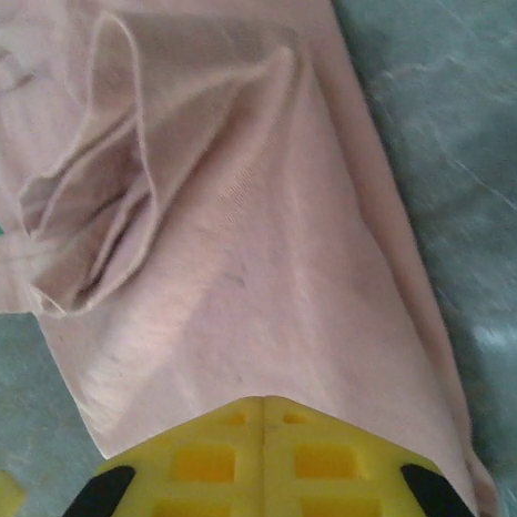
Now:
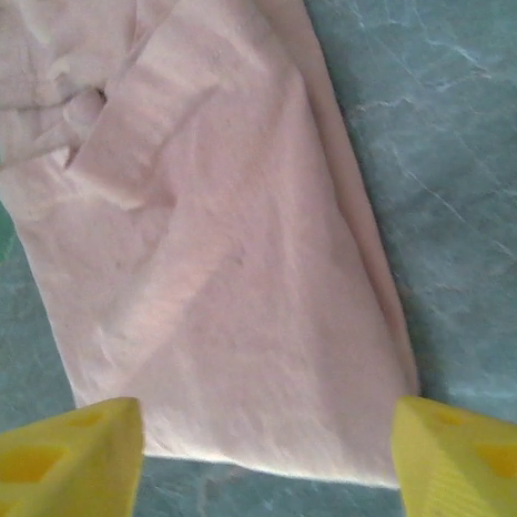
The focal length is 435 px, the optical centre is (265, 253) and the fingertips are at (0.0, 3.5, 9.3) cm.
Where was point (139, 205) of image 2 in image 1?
[119, 219]
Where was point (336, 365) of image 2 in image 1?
[364, 410]
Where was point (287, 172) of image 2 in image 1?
[292, 176]
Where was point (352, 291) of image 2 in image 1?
[381, 325]
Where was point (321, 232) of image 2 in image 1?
[338, 255]
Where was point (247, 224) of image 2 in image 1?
[247, 238]
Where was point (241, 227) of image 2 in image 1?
[239, 242]
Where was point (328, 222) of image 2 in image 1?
[348, 240]
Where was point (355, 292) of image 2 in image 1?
[386, 326]
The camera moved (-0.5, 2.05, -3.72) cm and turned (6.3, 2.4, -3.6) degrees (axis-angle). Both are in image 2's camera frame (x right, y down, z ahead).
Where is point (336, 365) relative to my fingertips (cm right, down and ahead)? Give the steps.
In image 1: (364, 410)
Lens distortion: small
Without the rotation = (364, 410) rotated by (-6.3, -2.4, 3.6) degrees = (337, 471)
Disparity in y = 471 − 365 = 106 px
Pixels from centre = 471 − 253 = 218 px
Depth = (focal length × move down − pixels from centre × move ahead) ÷ disparity = (435 × 2.05 − 218 × (-3.72)) ÷ 106 = (891.75 − (-810.96)) ÷ 106 = 1702.71 ÷ 106 = 16.1 cm
Right of the camera = (x − centre x) × depth ÷ focal length = (336 − 265) × 16.1 ÷ 435 = 2.6 cm
Down from the camera = (y − centre y) × depth ÷ focal length = (365 − 253) × 16.1 ÷ 435 = 4.1 cm
Offset = (right, down, depth) − fingertips = (2.6, 4.1, 16.1) − (0.0, 3.5, 9.3) = (2.6, 0.6, 6.8) cm
Between the fingers? no
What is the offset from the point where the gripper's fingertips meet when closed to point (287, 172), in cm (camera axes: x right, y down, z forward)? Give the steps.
In image 1: (292, 176)
Lens distortion: small
Without the rotation = (292, 176) rotated by (-6.3, -2.4, 3.6) degrees = (277, 226)
Disparity in y = 226 − 172 = 54 px
Pixels from centre = 226 − 253 = -27 px
Depth = (focal length × move down − pixels from centre × move ahead) ÷ disparity = (435 × 2.05 − (-27) × (-3.72)) ÷ 54 = (891.75 − 100.44) ÷ 54 = 791.31 ÷ 54 = 14.7 cm
Right of the camera = (x − centre x) × depth ÷ focal length = (287 − 265) × 14.7 ÷ 435 = 0.7 cm
Down from the camera = (y − centre y) × depth ÷ focal length = (172 − 253) × 14.7 ÷ 435 = -2.7 cm
Offset = (right, down, depth) − fingertips = (0.7, -2.7, 14.7) − (0.0, 3.5, 9.3) = (0.7, -6.2, 5.4) cm
Between the fingers? no
